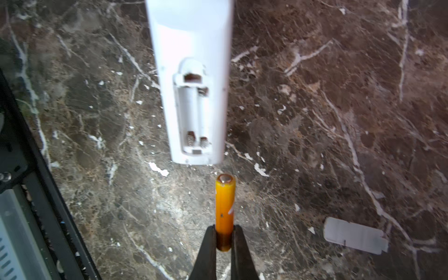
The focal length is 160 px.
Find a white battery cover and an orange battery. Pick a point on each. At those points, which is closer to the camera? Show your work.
White battery cover: at (355, 238), depth ~ 17.6 cm
Orange battery: at (224, 206), depth ~ 7.9 cm
Comparison: 7.9 < 17.6
Answer: orange battery
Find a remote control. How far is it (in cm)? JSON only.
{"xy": [191, 80], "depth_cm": 10.2}
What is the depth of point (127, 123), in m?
0.225
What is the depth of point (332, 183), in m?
0.187
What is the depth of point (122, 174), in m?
0.218
